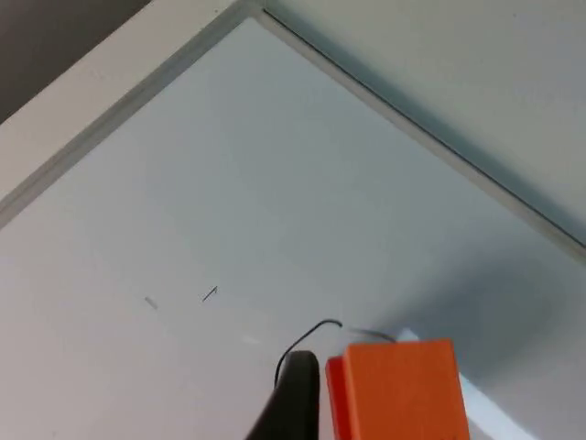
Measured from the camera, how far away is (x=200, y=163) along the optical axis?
399 mm

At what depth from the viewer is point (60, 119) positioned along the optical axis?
0.41 meters

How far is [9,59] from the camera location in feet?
1.56

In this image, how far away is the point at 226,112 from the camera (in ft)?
1.35

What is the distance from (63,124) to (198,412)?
22.8cm

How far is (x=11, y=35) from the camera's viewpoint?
1.505 ft

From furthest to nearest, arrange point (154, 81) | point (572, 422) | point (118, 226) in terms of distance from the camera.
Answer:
1. point (154, 81)
2. point (118, 226)
3. point (572, 422)

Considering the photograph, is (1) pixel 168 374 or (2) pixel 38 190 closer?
(1) pixel 168 374

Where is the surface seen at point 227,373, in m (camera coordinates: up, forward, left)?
(-0.090, 0.353, 0.043)

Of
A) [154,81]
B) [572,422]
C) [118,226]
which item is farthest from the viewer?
[154,81]

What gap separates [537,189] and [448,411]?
8.24 inches

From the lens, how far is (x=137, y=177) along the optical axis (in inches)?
15.61

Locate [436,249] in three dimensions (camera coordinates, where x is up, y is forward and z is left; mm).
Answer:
(-13, 377, -94)

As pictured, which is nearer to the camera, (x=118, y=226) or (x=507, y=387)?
(x=507, y=387)

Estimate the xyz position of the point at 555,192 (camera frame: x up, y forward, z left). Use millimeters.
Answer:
(26, 396, -181)

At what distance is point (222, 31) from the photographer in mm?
436

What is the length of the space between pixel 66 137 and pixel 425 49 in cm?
27.6

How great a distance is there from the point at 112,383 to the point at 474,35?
36.4cm

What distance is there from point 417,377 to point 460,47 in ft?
0.93

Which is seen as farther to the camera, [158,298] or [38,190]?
[38,190]

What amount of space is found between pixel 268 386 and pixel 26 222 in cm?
20.0

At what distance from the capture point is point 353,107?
1.353 ft

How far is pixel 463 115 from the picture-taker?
0.42 metres
